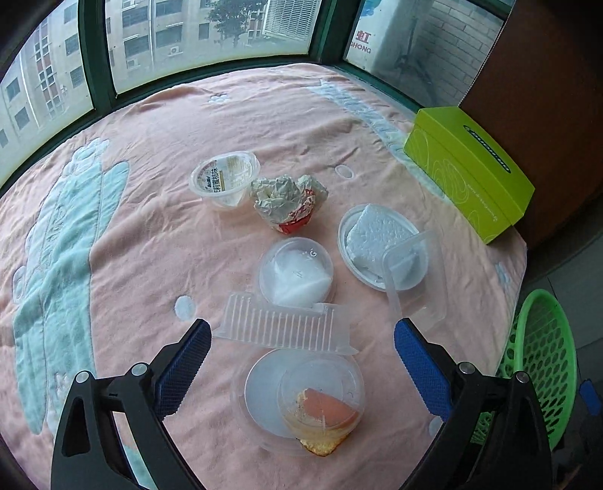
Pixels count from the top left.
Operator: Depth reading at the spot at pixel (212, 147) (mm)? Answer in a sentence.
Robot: From the viewpoint of this photo, the spot at pixel (212, 147) is 259 mm away.
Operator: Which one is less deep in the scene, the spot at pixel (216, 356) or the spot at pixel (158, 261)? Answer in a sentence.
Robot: Out of the spot at pixel (216, 356) and the spot at pixel (158, 261), closest to the camera is the spot at pixel (216, 356).
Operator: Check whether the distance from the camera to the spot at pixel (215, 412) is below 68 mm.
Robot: no
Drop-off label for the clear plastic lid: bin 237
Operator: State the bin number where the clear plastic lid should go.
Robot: The clear plastic lid should go in bin 237.
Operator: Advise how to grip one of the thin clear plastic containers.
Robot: Gently, by the rim, without crushing it
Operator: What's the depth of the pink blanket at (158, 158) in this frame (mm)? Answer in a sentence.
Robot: The distance between the lens and the pink blanket at (158, 158) is 239 mm.
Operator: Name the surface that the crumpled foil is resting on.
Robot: A pink cloth with blue patches
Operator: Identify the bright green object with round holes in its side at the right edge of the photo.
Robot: A plastic basket
